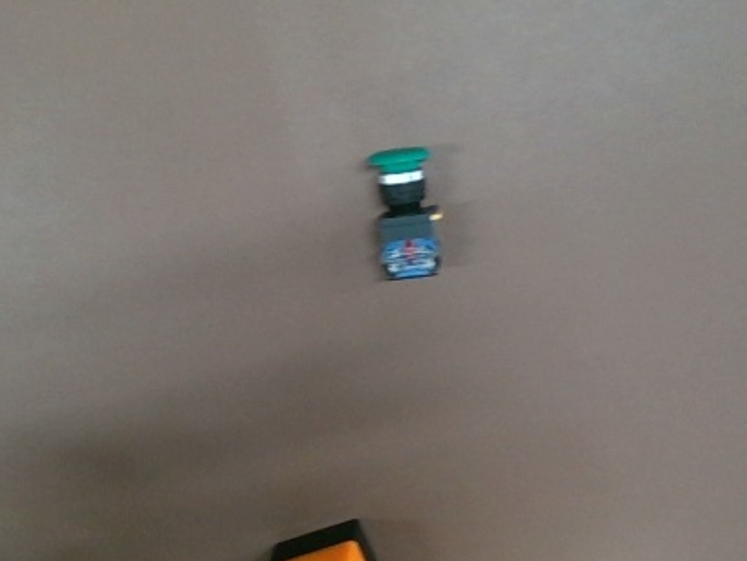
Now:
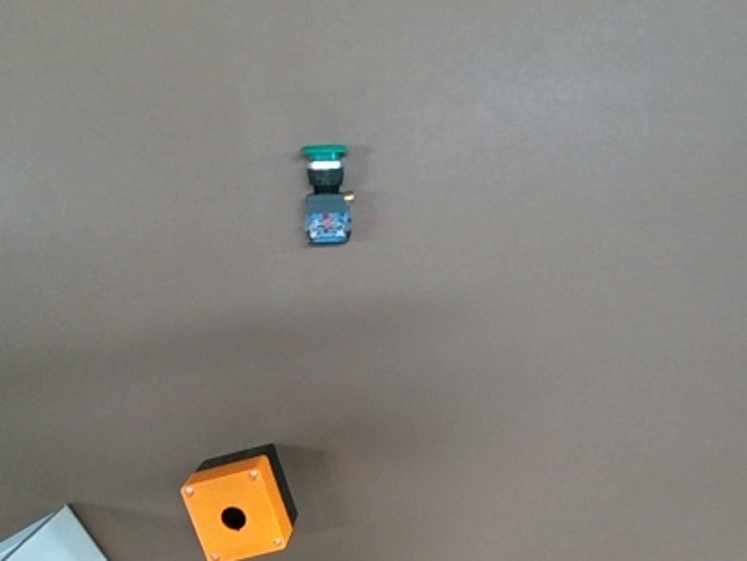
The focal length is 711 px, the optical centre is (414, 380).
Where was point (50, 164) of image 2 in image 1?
[46, 205]
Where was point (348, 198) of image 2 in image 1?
[435, 217]
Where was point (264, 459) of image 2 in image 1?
[352, 546]
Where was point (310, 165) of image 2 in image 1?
[382, 179]
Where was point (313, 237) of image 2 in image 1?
[394, 271]
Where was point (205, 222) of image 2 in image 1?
[251, 261]
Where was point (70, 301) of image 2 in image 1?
[93, 372]
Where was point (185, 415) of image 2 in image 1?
[248, 493]
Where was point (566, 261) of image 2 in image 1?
[716, 268]
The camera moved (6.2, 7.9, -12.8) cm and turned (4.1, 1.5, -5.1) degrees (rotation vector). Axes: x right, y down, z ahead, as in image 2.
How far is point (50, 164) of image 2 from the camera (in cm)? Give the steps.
Same point in image 1: (46, 205)
Lens distortion: small
With the camera's turn undone = (46, 205) rotated by (-4.1, -1.5, 5.1) degrees = (43, 224)
Disparity in y = 224 - 164 = 60 px
Pixels from centre = 224 - 380 = -156 px
Depth = (focal length * move down - pixels from centre * move ahead) / disparity = (711 * 7.9 - (-156) * (-12.8)) / 60 = (5616.9 - 1996.8) / 60 = 3620.1 / 60 = 60.3 cm
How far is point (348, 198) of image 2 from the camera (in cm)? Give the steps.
Same point in image 1: (435, 217)
Lens distortion: small
With the camera's turn undone = (435, 217) rotated by (-4.1, -1.5, 5.1) degrees = (428, 271)
Disparity in x = 428 - 348 = 80 px
Pixels from centre = 428 - 414 = 14 px
Depth = (focal length * move right - pixels from centre * move ahead) / disparity = (711 * 6.2 - 14 * (-12.8)) / 80 = (4408.2 - (-179.2)) / 80 = 4587.4 / 80 = 57.3 cm
